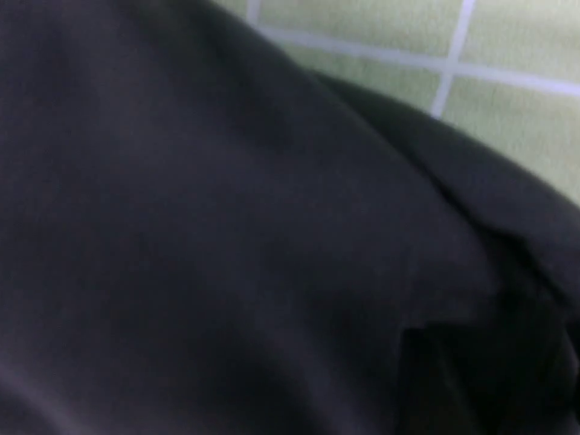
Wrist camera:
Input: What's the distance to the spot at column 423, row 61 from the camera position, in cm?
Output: It's about 13.1cm away.
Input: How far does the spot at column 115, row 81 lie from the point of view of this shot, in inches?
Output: Its depth is about 5.0in.
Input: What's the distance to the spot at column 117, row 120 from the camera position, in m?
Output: Approximately 0.129m.
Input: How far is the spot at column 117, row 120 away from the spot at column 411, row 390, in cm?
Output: approx 8.8cm
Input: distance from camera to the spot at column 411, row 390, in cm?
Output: I'd say 8.9cm.
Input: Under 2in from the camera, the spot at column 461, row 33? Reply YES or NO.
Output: NO
